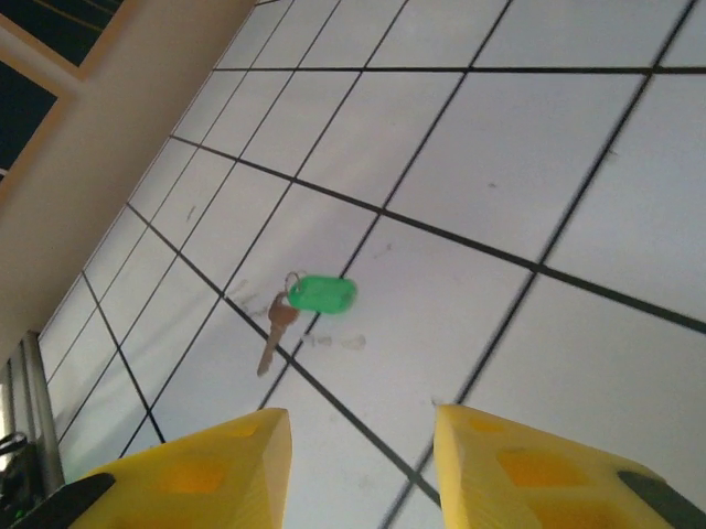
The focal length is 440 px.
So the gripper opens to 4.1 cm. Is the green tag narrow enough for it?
yes
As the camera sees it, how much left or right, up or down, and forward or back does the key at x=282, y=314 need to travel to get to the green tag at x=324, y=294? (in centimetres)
2.7 cm to the right, then 1.3 cm up, then 2.0 cm back
